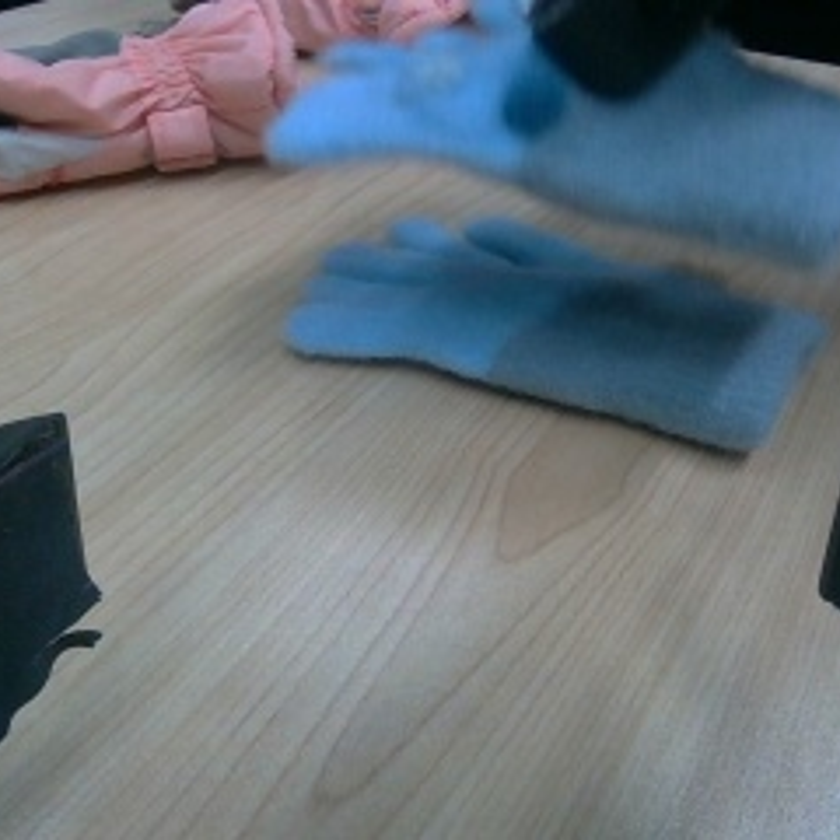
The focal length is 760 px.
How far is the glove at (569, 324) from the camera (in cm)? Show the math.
Real span: about 13.1 cm
Opposite edges: (324, 270), (796, 375)
Span in the image = sqrt((796 - 324)^2 + (375 - 270)^2) = 484 px
Depth = focal length * real span / span in the image = 760 * 13.1 / 484 = 20.6 cm
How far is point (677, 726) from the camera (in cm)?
12.9
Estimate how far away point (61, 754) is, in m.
0.126
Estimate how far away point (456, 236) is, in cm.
25.0
